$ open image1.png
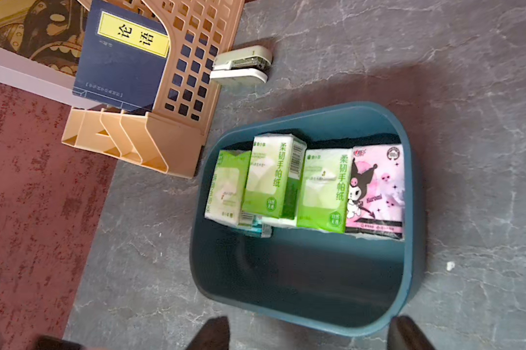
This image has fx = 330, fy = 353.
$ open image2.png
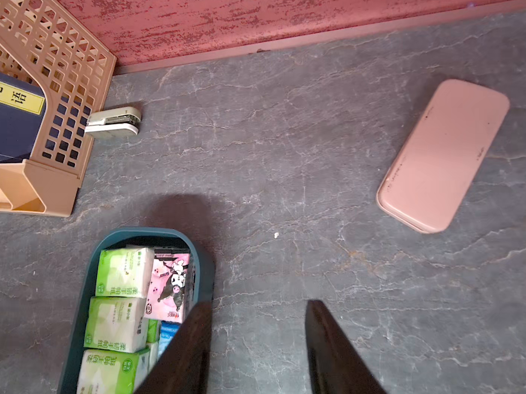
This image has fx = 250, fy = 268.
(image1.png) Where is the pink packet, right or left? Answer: Right
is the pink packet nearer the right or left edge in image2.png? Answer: Left
